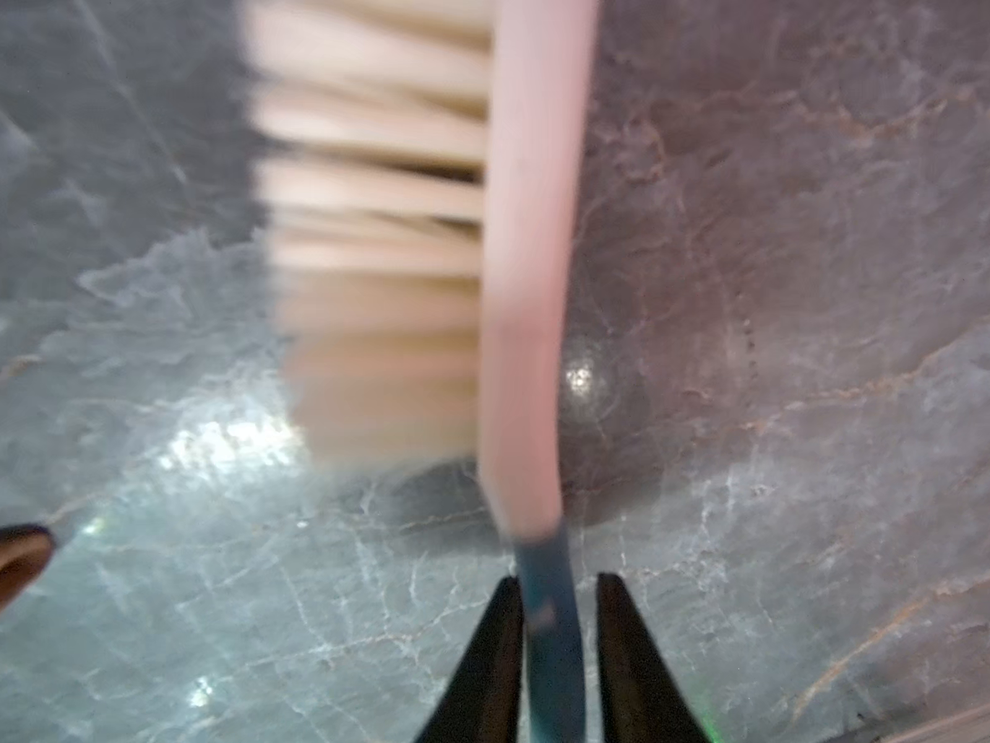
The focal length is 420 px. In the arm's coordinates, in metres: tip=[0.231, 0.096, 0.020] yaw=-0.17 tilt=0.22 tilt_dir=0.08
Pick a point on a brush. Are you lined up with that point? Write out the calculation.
Brush: at (386, 233)
Going straight down, the gripper lands at: (557, 604)
Error right in the picture ≈ -0.027 m
Error up in the picture ≈ 0.075 m
Picture right, in the arm's axes = (cos(yaw), sin(yaw)) = (cos(-0.17), sin(-0.17)) = (0.986, -0.169)
Picture up, in the arm's axes = (-sin(yaw), cos(yaw)) = (0.169, 0.986)
Move = error right × picture right + error up × picture up = -0.027 × (0.986, -0.169) + 0.075 × (0.169, 0.986) = (-0.014, 0.079) m
Goal = tip + move = (0.231, 0.096) + (-0.014, 0.079) = (0.217, 0.175) m
Length of the move = √((-0.014)² + 0.079²) = 0.080 m
Lined up (within 0.02 m)? 0.080 ≥ 0.02, so no
